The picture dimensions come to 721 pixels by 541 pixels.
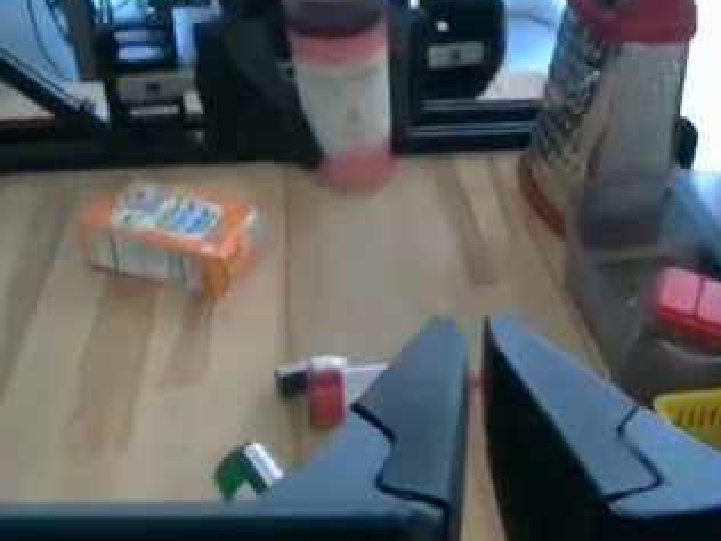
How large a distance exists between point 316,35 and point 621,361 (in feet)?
1.11

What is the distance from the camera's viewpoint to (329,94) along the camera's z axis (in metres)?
0.26

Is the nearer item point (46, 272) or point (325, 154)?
point (325, 154)

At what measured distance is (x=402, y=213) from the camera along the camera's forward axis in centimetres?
66.1

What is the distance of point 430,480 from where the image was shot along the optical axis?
0.205 ft

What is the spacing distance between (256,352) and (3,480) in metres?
0.17

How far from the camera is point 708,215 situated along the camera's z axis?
0.56m

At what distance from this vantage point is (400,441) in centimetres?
6.9

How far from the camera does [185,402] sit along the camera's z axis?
497 mm

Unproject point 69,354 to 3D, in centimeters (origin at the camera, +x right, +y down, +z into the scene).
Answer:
(-20.0, 5.7, 53.2)

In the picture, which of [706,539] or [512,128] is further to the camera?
[512,128]

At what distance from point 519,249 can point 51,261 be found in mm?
381

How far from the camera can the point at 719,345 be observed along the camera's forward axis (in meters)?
0.42

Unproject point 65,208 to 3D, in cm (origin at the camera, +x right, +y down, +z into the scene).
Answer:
(-25.9, -5.6, 67.1)

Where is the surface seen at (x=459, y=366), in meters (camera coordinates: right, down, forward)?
(0.012, 0.011, 0.088)

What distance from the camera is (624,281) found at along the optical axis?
0.58m

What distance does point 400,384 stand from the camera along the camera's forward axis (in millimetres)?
81

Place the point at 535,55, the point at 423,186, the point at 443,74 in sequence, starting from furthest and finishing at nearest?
the point at 535,55, the point at 423,186, the point at 443,74

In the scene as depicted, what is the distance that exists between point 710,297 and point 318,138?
0.956 ft

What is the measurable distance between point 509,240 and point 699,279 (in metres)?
0.20

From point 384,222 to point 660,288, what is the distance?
26.8cm

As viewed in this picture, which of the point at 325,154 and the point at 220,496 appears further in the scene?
the point at 220,496

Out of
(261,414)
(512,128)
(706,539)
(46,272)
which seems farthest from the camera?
(512,128)
